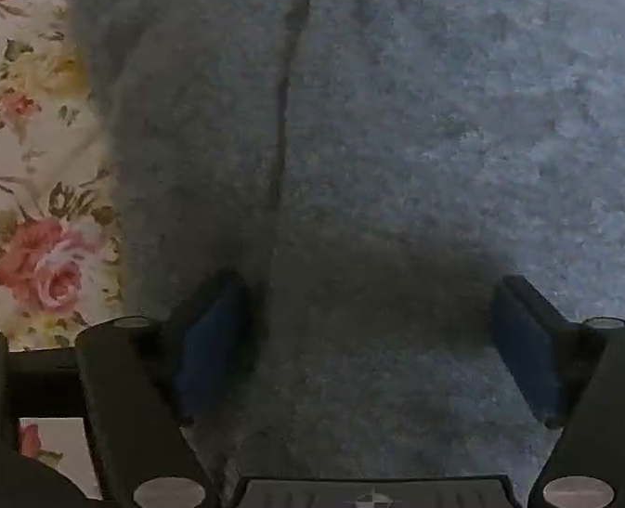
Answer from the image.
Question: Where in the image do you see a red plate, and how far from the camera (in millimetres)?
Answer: The camera can't see the red plate from here.

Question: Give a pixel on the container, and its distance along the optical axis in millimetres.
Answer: I don't see any container in this image.

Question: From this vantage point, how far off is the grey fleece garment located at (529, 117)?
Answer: approx. 182 mm

